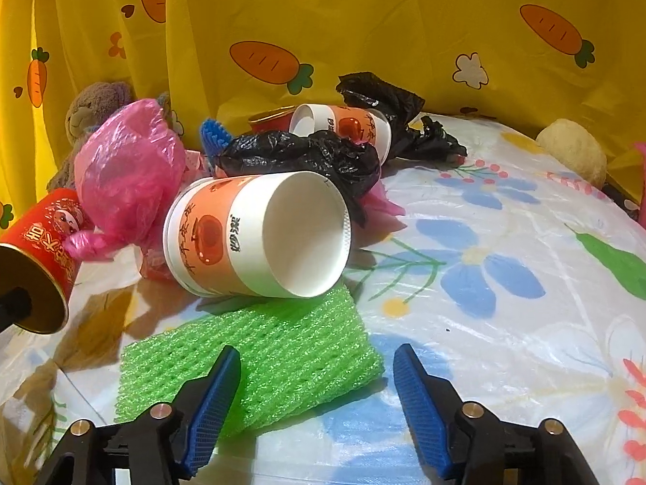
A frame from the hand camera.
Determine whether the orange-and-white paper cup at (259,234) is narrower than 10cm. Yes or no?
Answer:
yes
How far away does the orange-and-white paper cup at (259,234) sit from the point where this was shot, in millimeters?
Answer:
About 112mm.
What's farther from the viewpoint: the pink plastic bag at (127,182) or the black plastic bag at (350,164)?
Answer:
The farther one is the black plastic bag.
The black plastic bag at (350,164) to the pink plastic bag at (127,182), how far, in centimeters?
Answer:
The distance is about 12.5cm.
